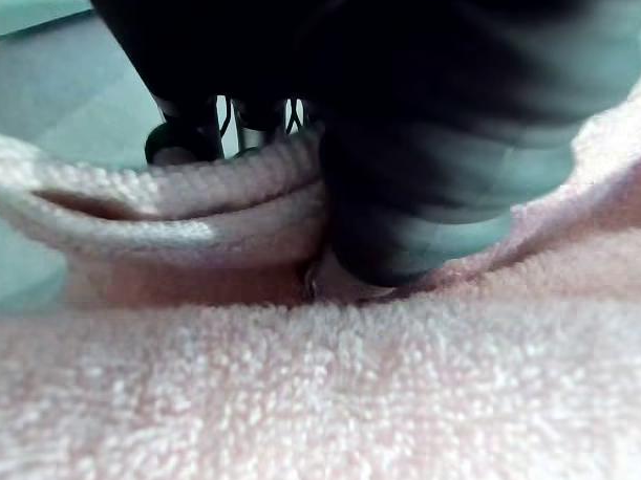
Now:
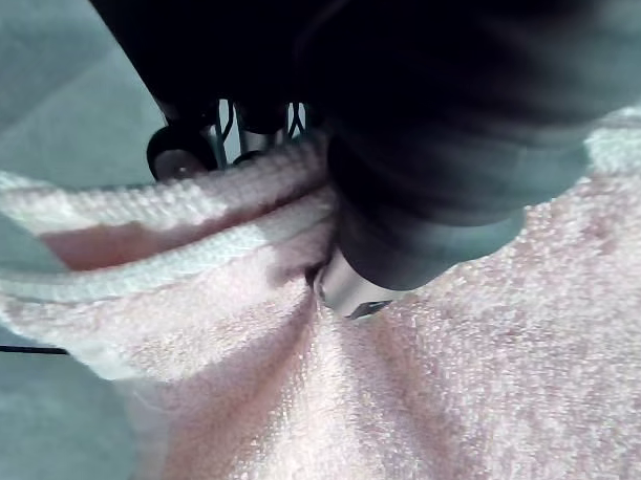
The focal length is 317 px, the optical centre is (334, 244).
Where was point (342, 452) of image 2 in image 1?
out of view
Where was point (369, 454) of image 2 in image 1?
out of view
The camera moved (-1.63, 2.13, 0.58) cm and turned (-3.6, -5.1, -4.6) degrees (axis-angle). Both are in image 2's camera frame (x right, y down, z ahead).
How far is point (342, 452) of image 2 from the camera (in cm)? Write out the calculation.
In image 1: out of view, so can't triangulate
Depth by eye ≈ 12.0 cm
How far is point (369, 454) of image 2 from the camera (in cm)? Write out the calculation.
In image 1: out of view, so can't triangulate
Depth by eye ≈ 12.0 cm
